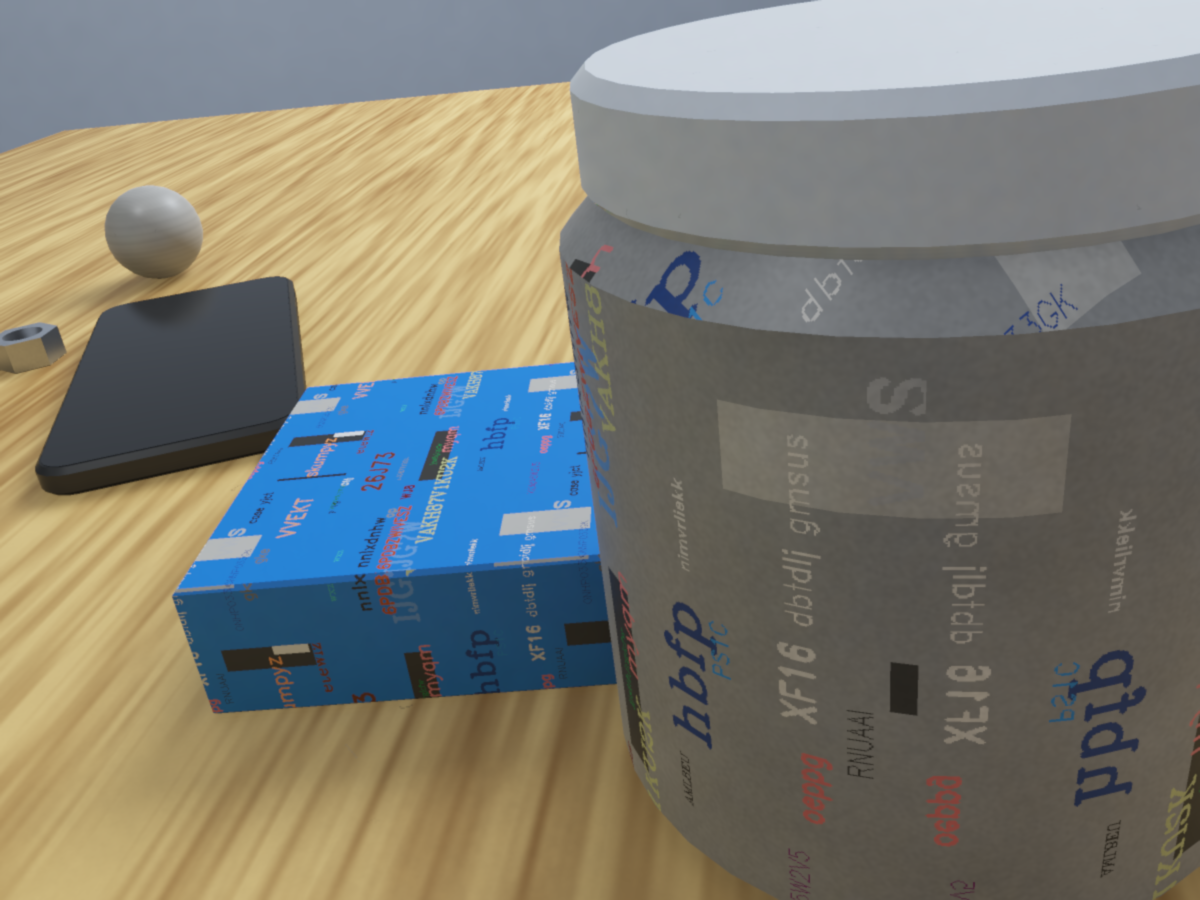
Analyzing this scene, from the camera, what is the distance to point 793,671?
0.12 m

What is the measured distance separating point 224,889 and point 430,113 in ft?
2.18

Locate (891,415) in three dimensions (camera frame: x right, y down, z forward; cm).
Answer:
(2.6, -0.3, 9.7)

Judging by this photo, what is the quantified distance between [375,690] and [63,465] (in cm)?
13.4

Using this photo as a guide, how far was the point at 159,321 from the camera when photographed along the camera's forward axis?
36.7 cm

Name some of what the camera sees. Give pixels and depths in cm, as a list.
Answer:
- jar (902, 438): 9.8 cm
- ball (153, 232): 42.2 cm

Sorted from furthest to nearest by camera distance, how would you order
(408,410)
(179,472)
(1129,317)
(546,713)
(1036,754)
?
(179,472) → (408,410) → (546,713) → (1036,754) → (1129,317)

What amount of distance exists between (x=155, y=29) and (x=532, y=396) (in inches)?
117.25

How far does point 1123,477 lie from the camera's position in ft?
0.32

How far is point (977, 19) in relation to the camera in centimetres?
12.0

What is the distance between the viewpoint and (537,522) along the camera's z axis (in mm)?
183

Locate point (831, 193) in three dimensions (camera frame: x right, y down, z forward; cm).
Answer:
(2.0, -2.2, 9.4)

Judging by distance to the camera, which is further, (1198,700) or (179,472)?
(179,472)

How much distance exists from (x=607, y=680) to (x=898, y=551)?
0.290 feet

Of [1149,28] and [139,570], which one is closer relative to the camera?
[1149,28]

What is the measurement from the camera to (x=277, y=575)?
17.7cm

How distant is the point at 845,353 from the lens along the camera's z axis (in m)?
0.10

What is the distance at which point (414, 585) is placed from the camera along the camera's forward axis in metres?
0.17
